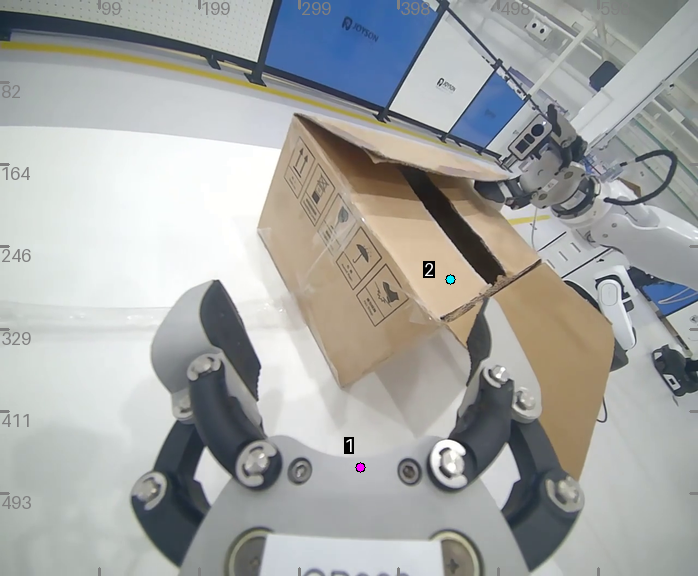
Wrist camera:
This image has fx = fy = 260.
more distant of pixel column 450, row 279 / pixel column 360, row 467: Pixel column 450, row 279.
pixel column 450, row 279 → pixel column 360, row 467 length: 18 cm.
